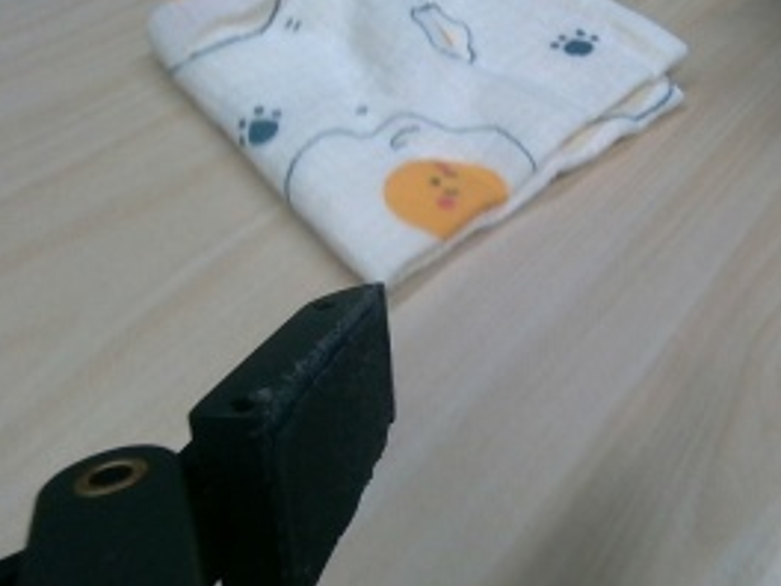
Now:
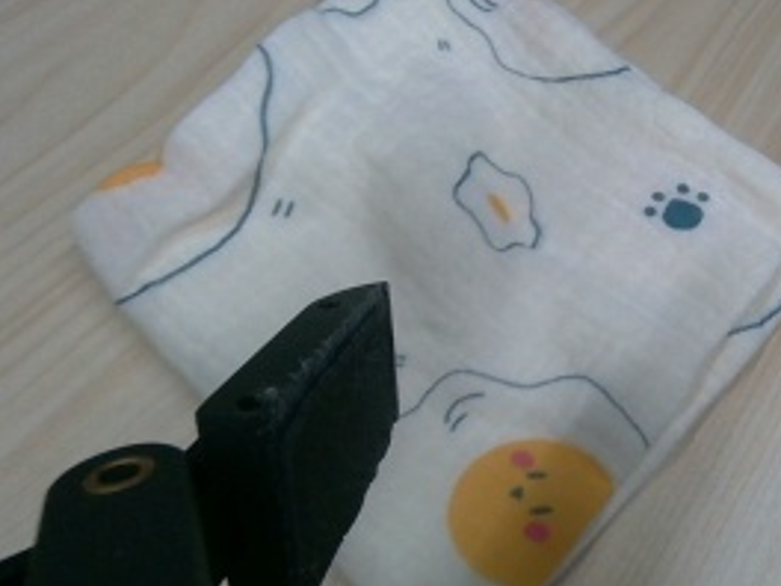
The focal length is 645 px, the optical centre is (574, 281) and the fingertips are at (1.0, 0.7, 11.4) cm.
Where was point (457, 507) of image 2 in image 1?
[390, 185]
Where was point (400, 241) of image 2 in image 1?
[371, 40]
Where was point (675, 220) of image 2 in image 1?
[573, 50]
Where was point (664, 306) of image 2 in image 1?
[559, 95]
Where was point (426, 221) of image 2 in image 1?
[389, 25]
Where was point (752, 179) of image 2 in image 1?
[632, 28]
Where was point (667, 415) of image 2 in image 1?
[552, 153]
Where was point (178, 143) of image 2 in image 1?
out of view
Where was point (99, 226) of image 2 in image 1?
[167, 19]
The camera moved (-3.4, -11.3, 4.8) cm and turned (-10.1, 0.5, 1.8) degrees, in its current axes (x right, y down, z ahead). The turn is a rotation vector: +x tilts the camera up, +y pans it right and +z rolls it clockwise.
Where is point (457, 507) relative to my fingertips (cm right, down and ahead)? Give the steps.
In image 1: (390, 185)
Lens distortion: small
Corrected for the turn = (390, 185) rotated by (10.1, -0.5, -1.8) degrees = (371, 70)
Disparity in y = 70 - 507 = -437 px
Pixels from centre = 70 - 281 = -211 px
Depth = (focal length * move down - pixels from centre * move ahead) / disparity = (645 * (-11.3) - (-211) * 4.8) / (-437) = (-7288.5 - (-1012.8)) / (-437) = -6275.7 / (-437) = 14.4 cm
Right of the camera = (x - centre x) * depth / focal length = (457 - 574) * 14.4 / 645 = -2.6 cm
Down from the camera = (y - centre y) * depth / focal length = (507 - 281) * 14.4 / 645 = 5.0 cm
From the fingertips = (right, down, depth) - fingertips = (-2.6, 5.0, 14.4) - (1.0, 0.7, 11.4) = (-3.6, 4.3, 3.0) cm
If I closed now, would that point be between the fingertips? no
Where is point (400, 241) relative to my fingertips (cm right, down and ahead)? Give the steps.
In image 1: (371, 40)
Lens distortion: small
Corrected for the turn = (371, 40) rotated by (10.1, -0.5, -1.8) degrees = (337, -94)
Disparity in y = -94 - 241 = -335 px
Pixels from centre = -94 - 281 = -375 px
Depth = (focal length * move down - pixels from centre * move ahead) / disparity = (645 * (-11.3) - (-375) * 4.8) / (-335) = (-7288.5 - (-1800)) / (-335) = -5488.5 / (-335) = 16.4 cm
Right of the camera = (x - centre x) * depth / focal length = (400 - 574) * 16.4 / 645 = -4.4 cm
Down from the camera = (y - centre y) * depth / focal length = (241 - 281) * 16.4 / 645 = -1.0 cm
From the fingertips = (right, down, depth) - fingertips = (-4.4, -1.0, 16.4) - (1.0, 0.7, 11.4) = (-5.4, -1.7, 5.0) cm
If I closed now, would that point be between the fingertips? no
